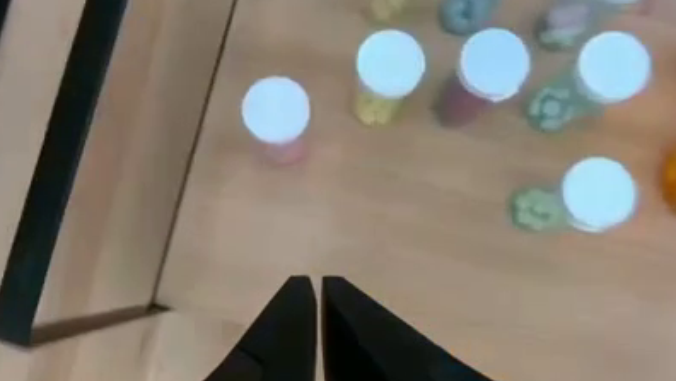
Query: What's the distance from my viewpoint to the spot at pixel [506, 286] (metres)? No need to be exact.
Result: 0.27m
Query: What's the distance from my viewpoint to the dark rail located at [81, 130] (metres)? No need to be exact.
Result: 0.14m
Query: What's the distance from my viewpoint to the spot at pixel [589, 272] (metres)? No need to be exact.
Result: 0.28m
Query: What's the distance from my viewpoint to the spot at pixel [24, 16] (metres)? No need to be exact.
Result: 0.33m
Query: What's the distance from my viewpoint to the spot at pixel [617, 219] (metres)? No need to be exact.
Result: 0.22m
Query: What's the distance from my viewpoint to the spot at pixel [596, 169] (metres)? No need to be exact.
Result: 0.22m
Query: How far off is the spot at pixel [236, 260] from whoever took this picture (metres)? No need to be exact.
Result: 0.27m
